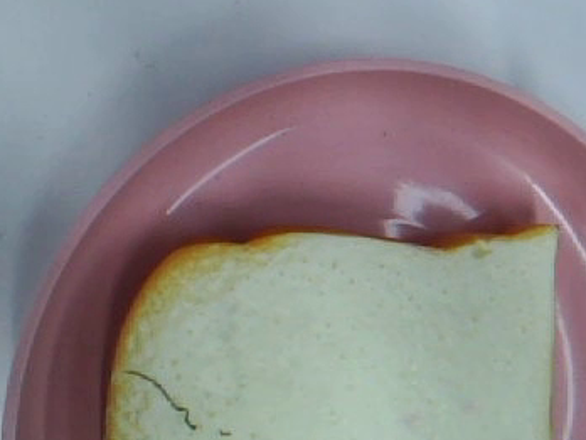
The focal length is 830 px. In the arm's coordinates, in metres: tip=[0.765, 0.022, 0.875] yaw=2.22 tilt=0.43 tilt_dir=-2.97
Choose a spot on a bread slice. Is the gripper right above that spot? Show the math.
Bread slice: pixel (327, 429)
Going straight down, the gripper lands at: (178, 317)
Error right in the image ≈ 0.043 m
Error up in the image ≈ -0.031 m
Image right, in the arm's axes = (cos(yaw), sin(yaw)) = (cos(2.22), sin(2.22)) = (-0.605, 0.797)
Image up, in the arm's axes = (-sin(yaw), cos(yaw)) = (-0.797, -0.605)
Move = error right * image right + error up * image up = 0.043 * (-0.605, 0.797) + (-0.031) * (-0.797, -0.605) = (-0.001, 0.053) m
Target = tip + move = (0.765, 0.022) + (-0.001, 0.053) = (0.764, 0.075) m
Distance to move = sqrt((-0.001)^2 + 0.053^2) = 0.053 m
Lined up (within 0.02 m)? 0.053 >= 0.02, so no
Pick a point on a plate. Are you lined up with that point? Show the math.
Plate: pixel (379, 147)
Going straight down, the gripper lands at: (178, 317)
Error right in the image ≈ 0.064 m
Error up in the image ≈ 0.052 m
Image right, in the arm's axes = (cos(yaw), sin(yaw)) = (cos(2.22), sin(2.22)) = (-0.605, 0.797)
Image up, in the arm's axes = (-sin(yaw), cos(yaw)) = (-0.797, -0.605)
Move = error right * image right + error up * image up = 0.064 * (-0.605, 0.797) + 0.052 * (-0.797, -0.605) = (-0.080, 0.020) m
Target = tip + move = (0.765, 0.022) + (-0.080, 0.020) = (0.685, 0.042) m
Distance to move = sqrt((-0.080)^2 + 0.020^2) = 0.082 m
Lined up (within 0.02 m)? 0.082 >= 0.02, so no
